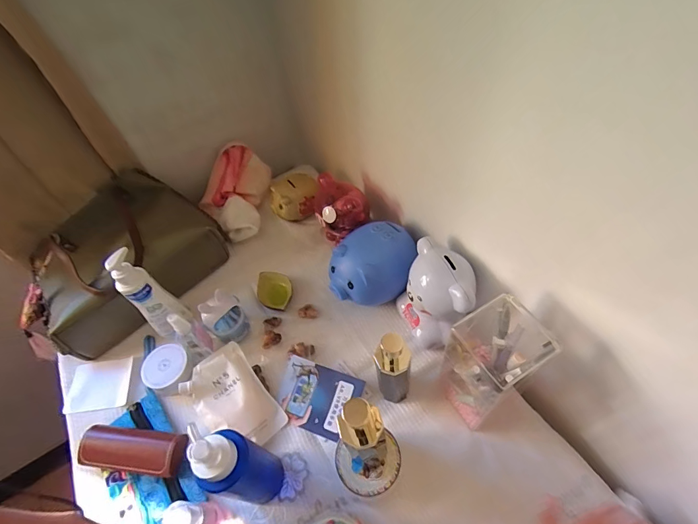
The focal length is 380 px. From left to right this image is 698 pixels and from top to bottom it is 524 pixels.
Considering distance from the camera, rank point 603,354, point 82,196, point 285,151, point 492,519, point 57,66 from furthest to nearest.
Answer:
point 285,151 > point 82,196 > point 57,66 > point 492,519 > point 603,354

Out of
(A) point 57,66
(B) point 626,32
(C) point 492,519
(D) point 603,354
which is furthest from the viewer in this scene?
(B) point 626,32

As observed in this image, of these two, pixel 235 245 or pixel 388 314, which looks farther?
pixel 235 245

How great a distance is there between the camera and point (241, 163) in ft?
2.751

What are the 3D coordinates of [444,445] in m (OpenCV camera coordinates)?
(0.141, 0.269, 0.555)

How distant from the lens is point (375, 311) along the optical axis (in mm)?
692

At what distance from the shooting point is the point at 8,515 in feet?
1.320

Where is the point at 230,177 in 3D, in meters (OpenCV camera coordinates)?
(-0.266, -0.190, 0.848)

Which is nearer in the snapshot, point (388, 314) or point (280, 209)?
point (388, 314)

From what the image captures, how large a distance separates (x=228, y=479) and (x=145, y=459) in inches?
8.67

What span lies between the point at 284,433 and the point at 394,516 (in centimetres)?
19.4

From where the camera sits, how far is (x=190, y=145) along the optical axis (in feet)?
2.945

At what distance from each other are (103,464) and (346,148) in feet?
3.411

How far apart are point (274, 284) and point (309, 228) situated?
0.163 m

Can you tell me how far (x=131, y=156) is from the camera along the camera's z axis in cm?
78.3

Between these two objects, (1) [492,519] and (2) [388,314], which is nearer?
(1) [492,519]

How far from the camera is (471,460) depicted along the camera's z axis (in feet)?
1.765

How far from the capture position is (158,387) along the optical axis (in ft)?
2.018

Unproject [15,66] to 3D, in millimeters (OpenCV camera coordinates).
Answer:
(-475, -278, 538)

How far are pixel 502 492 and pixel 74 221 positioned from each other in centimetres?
92.9

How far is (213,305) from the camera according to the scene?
2.040 ft

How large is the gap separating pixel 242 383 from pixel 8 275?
58.8cm

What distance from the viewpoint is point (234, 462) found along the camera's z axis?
420 mm
